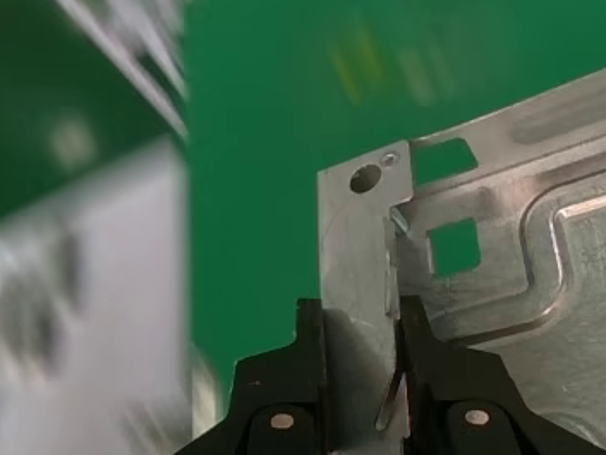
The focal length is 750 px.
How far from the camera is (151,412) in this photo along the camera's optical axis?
22.21 inches

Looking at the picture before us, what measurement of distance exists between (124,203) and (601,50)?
1.485 feet

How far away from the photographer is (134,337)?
0.62 metres

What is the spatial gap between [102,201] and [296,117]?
0.28 metres

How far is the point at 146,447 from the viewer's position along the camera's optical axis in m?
0.55

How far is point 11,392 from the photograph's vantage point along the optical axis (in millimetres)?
652

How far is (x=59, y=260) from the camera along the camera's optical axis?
0.72m

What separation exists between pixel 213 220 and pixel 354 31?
18.2 centimetres

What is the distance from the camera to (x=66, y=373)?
0.64 meters

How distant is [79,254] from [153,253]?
3.56 inches

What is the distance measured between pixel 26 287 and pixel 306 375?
0.64m

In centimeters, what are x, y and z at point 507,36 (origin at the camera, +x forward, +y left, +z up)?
(51.2, -13.6, 12.6)

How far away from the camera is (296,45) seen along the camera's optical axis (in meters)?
0.60

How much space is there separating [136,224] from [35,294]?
117mm

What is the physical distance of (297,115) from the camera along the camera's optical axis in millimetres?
558

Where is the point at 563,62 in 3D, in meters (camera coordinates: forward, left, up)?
(0.478, -0.163, 0.102)

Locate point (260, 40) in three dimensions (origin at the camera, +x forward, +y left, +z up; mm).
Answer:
(629, 35, 151)

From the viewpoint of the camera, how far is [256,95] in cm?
59.2
